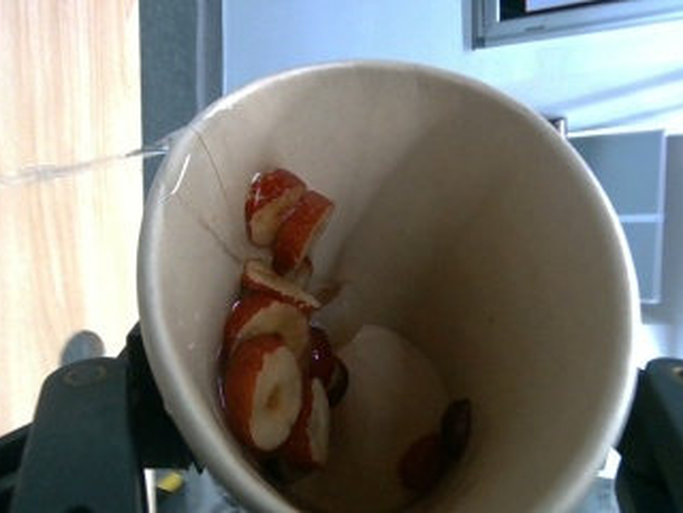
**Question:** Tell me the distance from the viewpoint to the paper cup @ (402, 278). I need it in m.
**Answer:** 0.143 m

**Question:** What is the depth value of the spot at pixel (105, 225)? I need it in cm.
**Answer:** 43.0 cm

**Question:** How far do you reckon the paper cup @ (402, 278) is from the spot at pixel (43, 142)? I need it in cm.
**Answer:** 36.0 cm

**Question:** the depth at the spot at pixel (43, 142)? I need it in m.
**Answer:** 0.367 m

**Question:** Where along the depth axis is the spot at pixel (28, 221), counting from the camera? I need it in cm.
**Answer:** 35.5 cm

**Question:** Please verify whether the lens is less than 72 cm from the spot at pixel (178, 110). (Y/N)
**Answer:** N

